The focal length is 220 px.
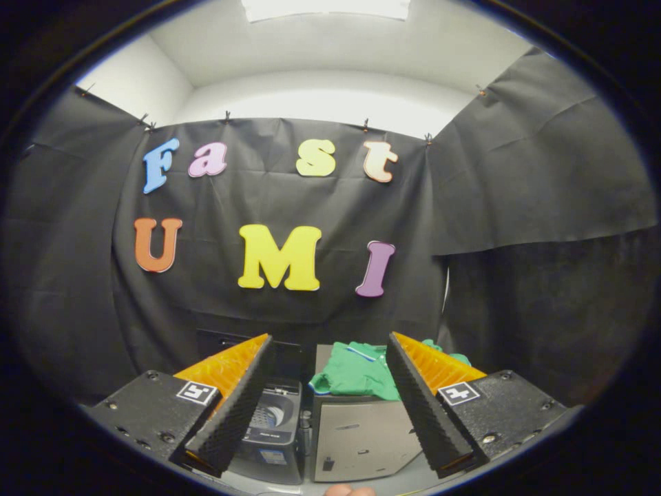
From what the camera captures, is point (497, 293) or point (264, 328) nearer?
point (497, 293)

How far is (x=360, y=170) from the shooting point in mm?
1033

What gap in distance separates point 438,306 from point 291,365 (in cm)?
74.2

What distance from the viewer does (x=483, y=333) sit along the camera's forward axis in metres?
0.68

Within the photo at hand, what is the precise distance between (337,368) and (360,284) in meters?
0.57

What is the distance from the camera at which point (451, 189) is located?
2.902 feet

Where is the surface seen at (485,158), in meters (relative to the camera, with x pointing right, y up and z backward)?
(0.599, 0.405, -0.630)

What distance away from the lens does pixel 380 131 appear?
3.544 feet

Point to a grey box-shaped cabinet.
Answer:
(359, 437)

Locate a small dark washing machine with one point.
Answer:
(273, 420)

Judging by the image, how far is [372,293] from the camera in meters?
0.99

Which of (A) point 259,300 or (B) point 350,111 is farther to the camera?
(B) point 350,111

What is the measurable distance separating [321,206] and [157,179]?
0.98m

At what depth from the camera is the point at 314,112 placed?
1057 mm

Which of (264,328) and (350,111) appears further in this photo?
(350,111)

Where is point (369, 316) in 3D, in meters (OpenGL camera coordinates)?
(0.181, -0.367, -0.982)

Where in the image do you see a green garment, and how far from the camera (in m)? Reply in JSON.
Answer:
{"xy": [355, 372], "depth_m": 0.433}

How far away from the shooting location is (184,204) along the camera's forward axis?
3.041 feet

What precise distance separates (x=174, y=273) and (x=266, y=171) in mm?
735

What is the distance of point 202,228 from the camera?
3.050 ft
